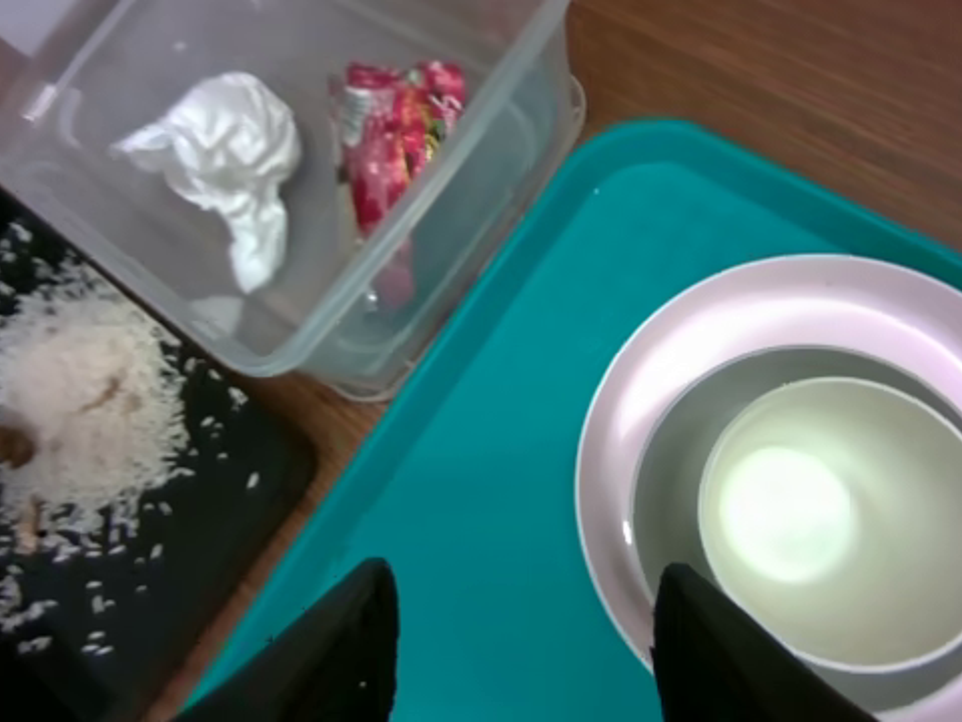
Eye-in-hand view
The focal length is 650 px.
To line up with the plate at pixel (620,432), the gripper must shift right.
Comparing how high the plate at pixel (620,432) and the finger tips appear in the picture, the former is higher.
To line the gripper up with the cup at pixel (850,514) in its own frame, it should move 12.8 cm to the right and 9.0 cm down.
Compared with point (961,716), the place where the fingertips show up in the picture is higher.
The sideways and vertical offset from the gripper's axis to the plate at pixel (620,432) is 4.0 cm to the right and 7.0 cm down.
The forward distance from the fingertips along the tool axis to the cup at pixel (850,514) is 13.6 cm.
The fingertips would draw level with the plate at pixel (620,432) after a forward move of 16.4 cm.
